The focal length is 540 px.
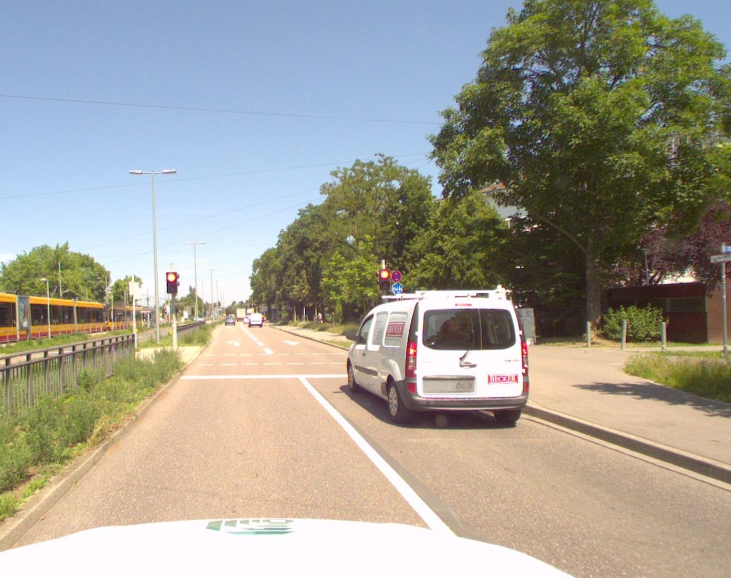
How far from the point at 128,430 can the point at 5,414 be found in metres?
1.54

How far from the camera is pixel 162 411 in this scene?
8.00 meters

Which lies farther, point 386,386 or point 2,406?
point 386,386

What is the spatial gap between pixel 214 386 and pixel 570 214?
17.5 m

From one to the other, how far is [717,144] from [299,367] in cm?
1023

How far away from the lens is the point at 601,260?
2241 centimetres

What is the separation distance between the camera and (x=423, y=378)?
741 cm

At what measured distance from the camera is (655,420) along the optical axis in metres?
7.58

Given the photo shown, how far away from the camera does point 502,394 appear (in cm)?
760

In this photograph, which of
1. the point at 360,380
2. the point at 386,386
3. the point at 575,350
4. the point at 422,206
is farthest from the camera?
the point at 422,206

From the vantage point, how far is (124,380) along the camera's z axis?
9845 mm

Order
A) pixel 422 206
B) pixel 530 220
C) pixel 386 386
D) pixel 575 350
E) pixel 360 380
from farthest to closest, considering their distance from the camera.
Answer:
1. pixel 422 206
2. pixel 530 220
3. pixel 575 350
4. pixel 360 380
5. pixel 386 386

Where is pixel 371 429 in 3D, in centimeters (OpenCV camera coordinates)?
(1, 185, 725)

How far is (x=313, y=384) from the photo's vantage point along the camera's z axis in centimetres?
1151

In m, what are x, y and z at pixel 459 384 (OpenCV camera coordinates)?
(1.14, 1.26, 7.47)

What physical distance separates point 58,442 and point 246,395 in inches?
213

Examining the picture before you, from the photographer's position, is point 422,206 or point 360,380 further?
point 422,206

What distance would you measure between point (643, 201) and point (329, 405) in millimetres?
16074

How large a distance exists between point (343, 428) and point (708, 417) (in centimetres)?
449

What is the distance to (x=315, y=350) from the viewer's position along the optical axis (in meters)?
22.3

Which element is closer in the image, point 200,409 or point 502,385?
point 502,385

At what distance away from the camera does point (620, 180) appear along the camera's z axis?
2259 centimetres

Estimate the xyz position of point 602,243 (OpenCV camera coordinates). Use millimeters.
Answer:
(8083, -1539, 21928)
